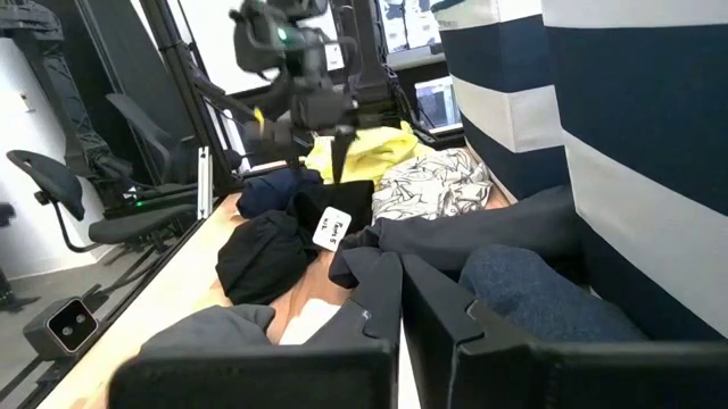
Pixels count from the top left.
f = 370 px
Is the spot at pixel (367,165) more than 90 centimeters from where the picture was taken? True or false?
False

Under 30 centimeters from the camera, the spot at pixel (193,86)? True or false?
False

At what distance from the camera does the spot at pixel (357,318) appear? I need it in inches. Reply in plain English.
The estimated depth of the spot at pixel (357,318) from the camera is 2.6 inches.

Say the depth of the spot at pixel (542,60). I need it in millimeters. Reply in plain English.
From where the picture was taken, the spot at pixel (542,60) is about 341 millimeters away.

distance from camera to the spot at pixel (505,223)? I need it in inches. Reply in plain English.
The distance from the camera to the spot at pixel (505,223) is 12.7 inches.

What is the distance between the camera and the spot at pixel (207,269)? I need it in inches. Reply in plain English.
The distance between the lens and the spot at pixel (207,269) is 19.6 inches.

